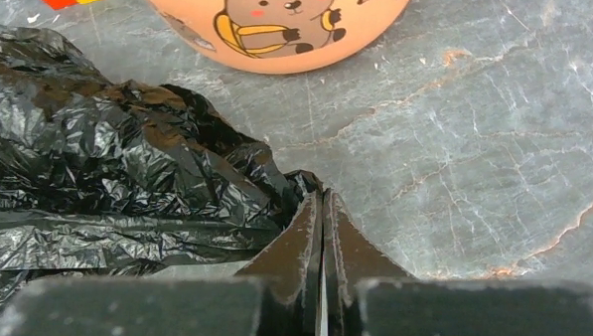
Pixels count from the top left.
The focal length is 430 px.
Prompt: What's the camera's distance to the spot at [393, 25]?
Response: Around 0.310 m.

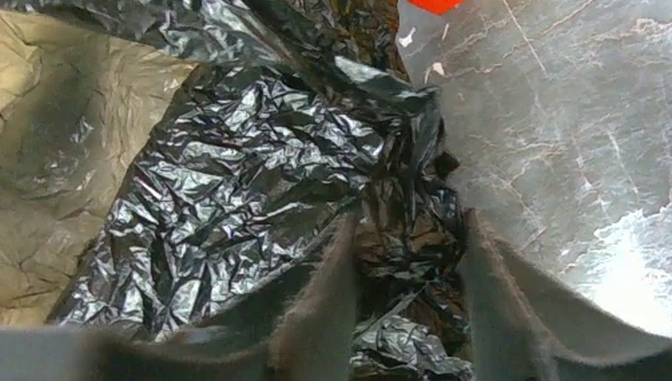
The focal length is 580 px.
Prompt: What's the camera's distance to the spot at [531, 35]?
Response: Around 0.231 m.

